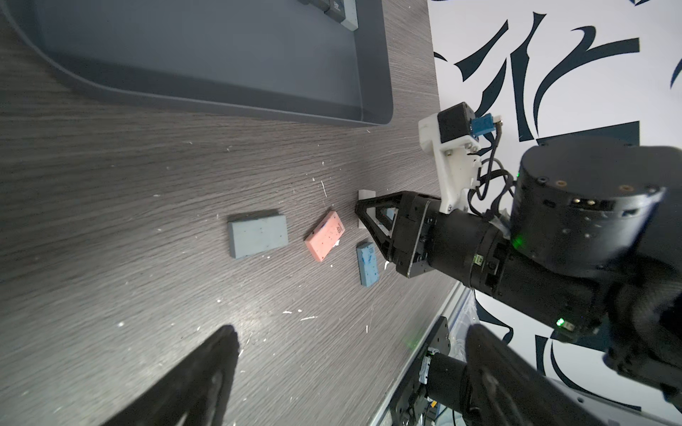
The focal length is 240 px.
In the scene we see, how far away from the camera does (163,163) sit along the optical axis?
0.487 ft

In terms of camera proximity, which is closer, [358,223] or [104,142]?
[104,142]

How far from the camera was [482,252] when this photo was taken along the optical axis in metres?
0.179

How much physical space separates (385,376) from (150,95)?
37.4 cm

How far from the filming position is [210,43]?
6.62 inches

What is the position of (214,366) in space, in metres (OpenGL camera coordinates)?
(-0.045, -0.051, -0.081)

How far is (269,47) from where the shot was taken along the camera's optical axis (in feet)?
0.669

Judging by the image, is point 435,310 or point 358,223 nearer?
point 358,223

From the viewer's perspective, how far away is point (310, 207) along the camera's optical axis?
238 millimetres

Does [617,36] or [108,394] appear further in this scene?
[617,36]

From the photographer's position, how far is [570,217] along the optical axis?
0.409ft

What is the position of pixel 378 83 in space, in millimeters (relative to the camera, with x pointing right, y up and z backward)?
(38, 138, -288)

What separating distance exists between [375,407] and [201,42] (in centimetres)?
40.1

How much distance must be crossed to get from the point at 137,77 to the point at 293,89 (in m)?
0.116

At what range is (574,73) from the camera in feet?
1.431

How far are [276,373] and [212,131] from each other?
18.9 centimetres

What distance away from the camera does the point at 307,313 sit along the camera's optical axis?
230 mm

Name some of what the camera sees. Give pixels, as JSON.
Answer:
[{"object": "white eraser", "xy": [365, 194]}]
